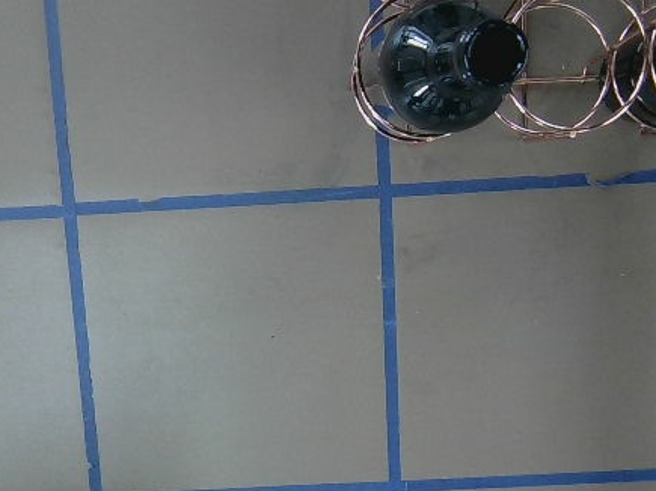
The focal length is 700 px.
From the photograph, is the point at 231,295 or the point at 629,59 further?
the point at 231,295

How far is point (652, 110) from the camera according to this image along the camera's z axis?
0.474m

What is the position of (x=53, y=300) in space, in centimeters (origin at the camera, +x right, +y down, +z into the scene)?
(-21.7, 4.3, 54.8)

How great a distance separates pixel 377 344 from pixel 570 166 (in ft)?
0.657

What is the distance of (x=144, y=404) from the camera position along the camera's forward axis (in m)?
0.556

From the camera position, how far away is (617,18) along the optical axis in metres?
0.527

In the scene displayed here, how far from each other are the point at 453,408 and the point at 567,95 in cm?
25.6

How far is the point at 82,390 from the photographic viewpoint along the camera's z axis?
1.819ft

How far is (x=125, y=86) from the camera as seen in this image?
20.94 inches

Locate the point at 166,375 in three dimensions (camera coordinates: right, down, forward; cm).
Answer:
(-12.9, 10.4, 55.3)

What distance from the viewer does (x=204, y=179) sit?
539 mm

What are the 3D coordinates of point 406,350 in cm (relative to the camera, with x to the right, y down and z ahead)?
(6.2, 8.3, 55.2)

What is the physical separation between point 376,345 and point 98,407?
22.8cm

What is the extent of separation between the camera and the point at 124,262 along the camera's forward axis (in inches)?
21.44

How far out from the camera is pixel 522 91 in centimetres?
53.3

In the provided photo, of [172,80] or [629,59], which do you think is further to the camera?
[172,80]

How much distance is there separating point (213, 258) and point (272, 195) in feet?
0.221

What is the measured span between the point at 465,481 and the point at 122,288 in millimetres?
315

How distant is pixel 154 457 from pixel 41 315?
145mm

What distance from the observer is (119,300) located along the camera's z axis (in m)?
0.547

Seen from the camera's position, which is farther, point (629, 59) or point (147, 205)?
point (147, 205)
